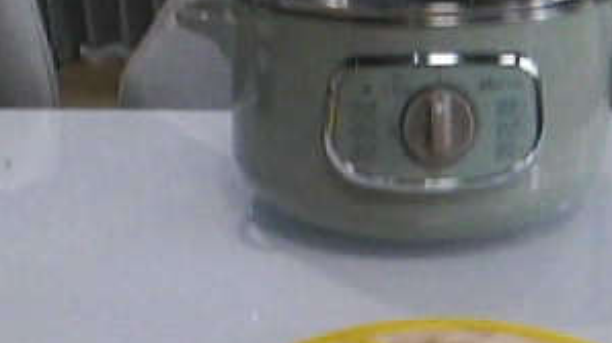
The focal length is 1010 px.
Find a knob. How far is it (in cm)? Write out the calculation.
Position in the image: (440, 126)
Endpoints: (429, 86), (448, 162)
Apparent size = √((448 − 429)² + (162 − 86)²) = 78 px
Physical size ≈ 4.2 cm
Distance from the camera = focal length × physical size / apparent size = 1010 × 4.2 / 78 = 54.4 cm
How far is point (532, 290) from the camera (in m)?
0.573
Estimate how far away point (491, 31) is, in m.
0.545
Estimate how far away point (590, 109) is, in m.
0.605
